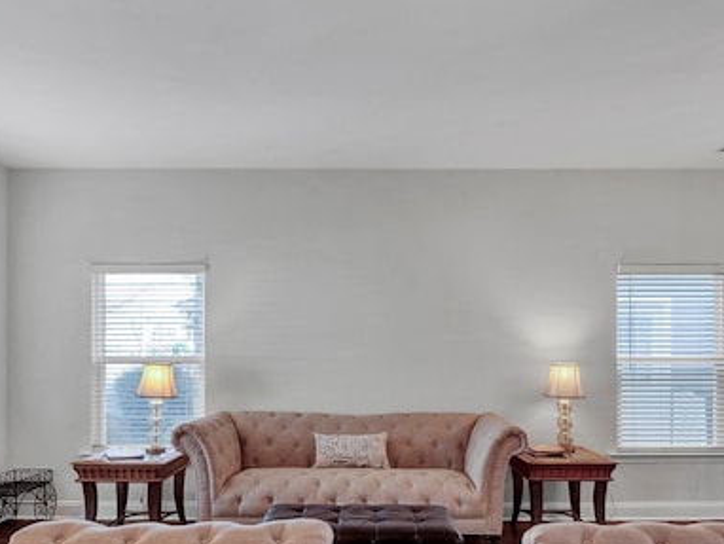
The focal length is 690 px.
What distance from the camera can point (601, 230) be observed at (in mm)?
5497

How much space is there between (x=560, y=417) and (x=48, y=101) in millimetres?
3978

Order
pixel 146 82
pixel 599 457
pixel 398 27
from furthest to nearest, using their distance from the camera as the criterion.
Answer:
pixel 599 457
pixel 146 82
pixel 398 27

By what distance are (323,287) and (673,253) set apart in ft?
9.12

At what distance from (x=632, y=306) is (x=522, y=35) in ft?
9.94

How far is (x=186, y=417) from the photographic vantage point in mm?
5369

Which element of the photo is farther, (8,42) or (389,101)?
(389,101)

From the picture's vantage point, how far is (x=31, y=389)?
5.40 metres

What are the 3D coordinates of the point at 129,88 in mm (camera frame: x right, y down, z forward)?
(-1249, -981, 3839)

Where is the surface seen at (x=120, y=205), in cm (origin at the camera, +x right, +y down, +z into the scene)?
(-190, -51, 553)

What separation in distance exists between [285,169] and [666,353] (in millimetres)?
3343

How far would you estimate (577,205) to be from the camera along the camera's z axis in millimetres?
5515

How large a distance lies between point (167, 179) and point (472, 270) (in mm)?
2507

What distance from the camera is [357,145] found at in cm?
485

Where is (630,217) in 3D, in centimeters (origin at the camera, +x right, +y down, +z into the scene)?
(212, -42, 552)

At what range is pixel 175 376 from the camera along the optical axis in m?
5.40

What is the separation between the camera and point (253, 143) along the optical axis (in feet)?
15.8

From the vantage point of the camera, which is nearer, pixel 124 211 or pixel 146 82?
pixel 146 82

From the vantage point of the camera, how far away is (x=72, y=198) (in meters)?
5.54

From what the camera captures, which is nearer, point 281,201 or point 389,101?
point 389,101

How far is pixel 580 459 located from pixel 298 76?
3.08 meters

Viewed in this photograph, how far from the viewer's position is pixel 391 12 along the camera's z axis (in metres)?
2.95

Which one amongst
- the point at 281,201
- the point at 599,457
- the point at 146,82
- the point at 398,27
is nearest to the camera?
the point at 398,27
